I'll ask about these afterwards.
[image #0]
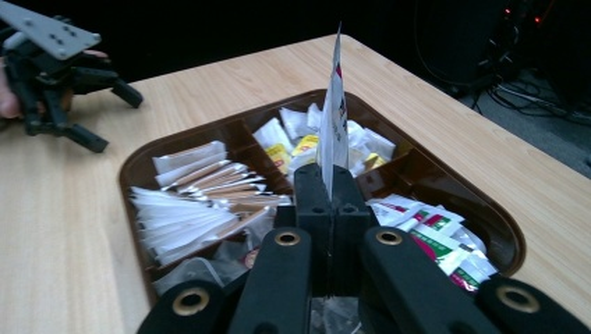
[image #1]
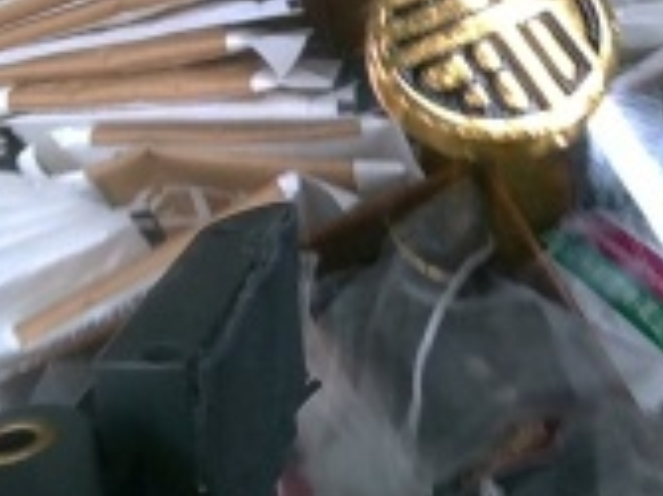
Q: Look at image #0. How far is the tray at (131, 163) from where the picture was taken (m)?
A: 0.269 m
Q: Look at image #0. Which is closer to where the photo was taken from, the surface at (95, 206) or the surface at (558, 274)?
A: the surface at (558, 274)
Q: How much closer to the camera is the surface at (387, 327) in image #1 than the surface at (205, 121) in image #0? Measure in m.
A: 0.281 m
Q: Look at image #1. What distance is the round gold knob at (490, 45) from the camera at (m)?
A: 0.107 m
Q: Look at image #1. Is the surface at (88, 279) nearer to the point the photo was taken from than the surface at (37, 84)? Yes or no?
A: yes
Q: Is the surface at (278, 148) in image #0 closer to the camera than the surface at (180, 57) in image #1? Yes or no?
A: no
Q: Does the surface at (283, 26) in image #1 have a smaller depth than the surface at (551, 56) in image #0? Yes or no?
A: yes
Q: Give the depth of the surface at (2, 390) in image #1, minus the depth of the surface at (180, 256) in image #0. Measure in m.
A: -0.083 m
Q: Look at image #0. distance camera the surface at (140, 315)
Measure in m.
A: 0.236 m
